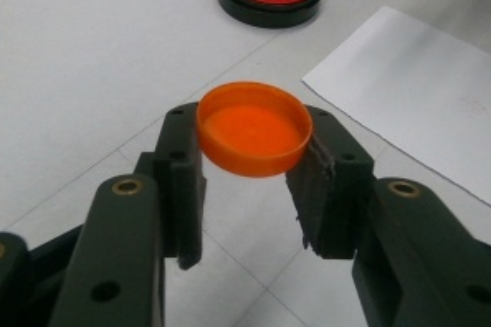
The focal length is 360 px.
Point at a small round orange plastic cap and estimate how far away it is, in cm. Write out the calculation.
Position in the image: (253, 121)
Opposite edges: (197, 129), (311, 129)
Apparent size = 311 - 197 = 114 px
True size ≈ 3.2 cm
Distance = focal length · true size / apparent size = 360 · 3.2 / 114 = 10.1 cm
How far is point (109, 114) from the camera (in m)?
0.178
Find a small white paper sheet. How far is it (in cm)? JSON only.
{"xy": [470, 114], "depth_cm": 18.9}
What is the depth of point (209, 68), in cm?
20.0
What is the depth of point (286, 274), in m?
0.138
